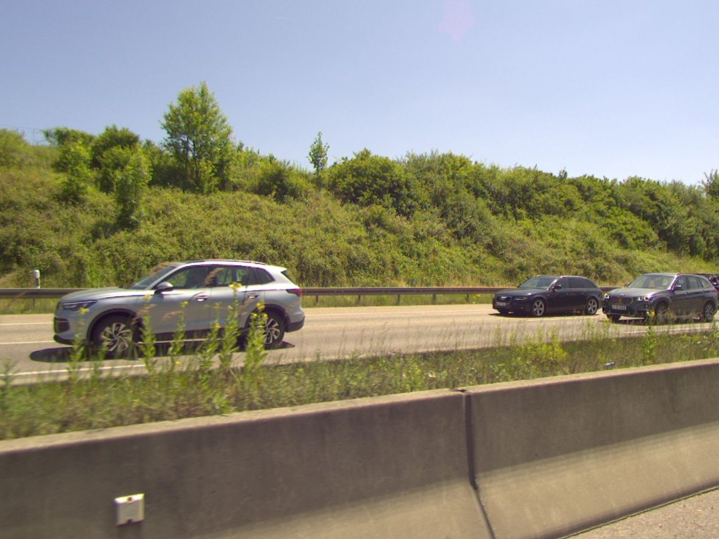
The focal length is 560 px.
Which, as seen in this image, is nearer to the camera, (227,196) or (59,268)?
(59,268)

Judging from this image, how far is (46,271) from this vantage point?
21.0 meters

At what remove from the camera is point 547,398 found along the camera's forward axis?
11.2ft

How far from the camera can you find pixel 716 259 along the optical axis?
47781mm

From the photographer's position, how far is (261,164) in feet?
121

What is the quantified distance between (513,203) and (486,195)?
8.42 ft

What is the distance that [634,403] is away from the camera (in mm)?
3820

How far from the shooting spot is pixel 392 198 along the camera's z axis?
35.0 meters

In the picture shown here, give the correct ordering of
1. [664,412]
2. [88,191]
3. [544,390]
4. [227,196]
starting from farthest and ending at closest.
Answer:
[227,196], [88,191], [664,412], [544,390]

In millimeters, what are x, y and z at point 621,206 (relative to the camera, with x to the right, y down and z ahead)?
(22669, -5318, 48286)

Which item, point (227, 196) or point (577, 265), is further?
point (577, 265)

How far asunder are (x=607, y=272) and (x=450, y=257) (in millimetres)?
12734

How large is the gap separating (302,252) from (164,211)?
22.2ft

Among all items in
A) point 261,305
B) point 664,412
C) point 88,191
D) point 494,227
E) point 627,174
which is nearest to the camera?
point 664,412

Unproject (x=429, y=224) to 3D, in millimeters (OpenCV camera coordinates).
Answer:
(4119, -2574, 32857)

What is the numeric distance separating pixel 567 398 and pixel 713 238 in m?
54.7

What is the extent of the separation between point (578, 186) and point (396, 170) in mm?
19714

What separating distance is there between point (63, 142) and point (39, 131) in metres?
2.98

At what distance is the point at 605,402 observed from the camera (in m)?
3.68

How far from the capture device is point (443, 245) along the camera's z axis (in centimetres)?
3288

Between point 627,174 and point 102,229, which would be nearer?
point 102,229

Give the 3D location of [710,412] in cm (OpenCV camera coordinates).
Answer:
(272, 106, 432)

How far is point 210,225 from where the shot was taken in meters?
26.1
